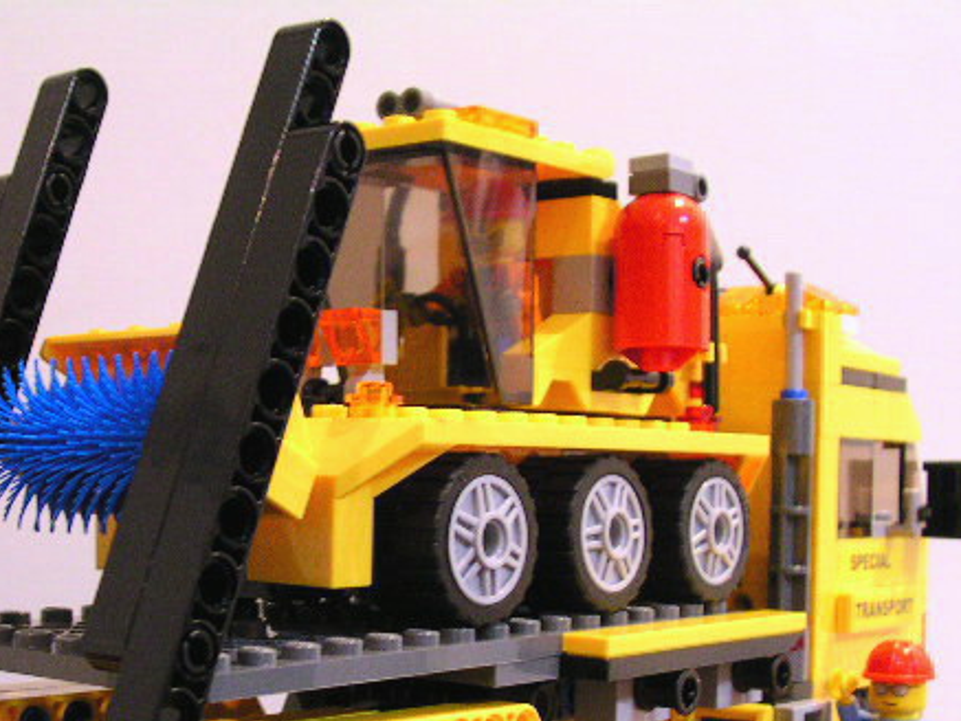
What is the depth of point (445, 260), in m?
0.27
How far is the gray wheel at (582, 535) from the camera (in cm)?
27.2
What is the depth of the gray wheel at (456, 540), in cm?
24.8
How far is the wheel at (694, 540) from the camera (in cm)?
29.6
